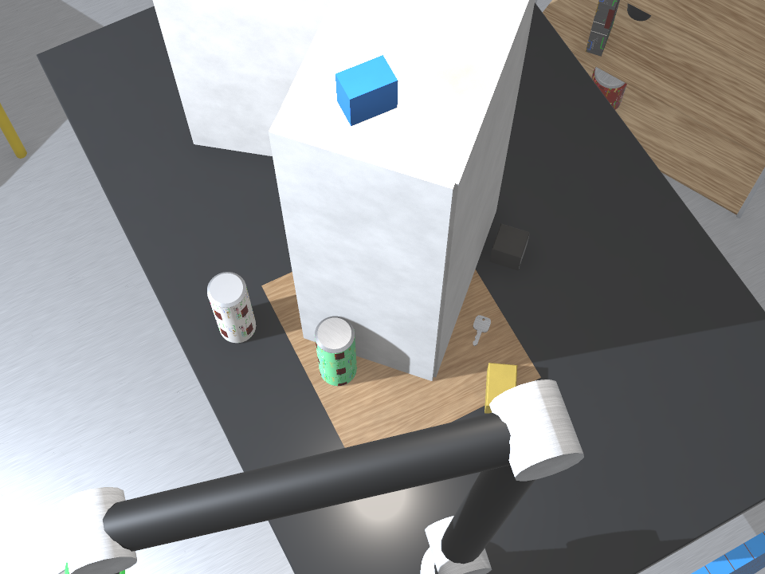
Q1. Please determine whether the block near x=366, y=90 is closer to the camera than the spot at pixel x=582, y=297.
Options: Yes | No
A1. Yes

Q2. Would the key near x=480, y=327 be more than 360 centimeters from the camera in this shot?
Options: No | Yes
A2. No

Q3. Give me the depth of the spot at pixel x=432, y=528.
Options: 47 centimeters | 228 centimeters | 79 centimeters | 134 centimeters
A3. 134 centimeters

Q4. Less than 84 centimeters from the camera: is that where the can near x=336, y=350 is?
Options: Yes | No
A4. No

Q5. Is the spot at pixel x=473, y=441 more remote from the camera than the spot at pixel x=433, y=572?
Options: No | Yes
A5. No

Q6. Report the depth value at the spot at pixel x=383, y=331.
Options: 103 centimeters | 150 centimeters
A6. 150 centimeters

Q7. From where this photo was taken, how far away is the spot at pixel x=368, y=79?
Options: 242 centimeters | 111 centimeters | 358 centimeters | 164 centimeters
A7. 111 centimeters

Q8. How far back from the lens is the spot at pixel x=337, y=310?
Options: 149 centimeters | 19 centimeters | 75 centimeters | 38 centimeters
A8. 149 centimeters

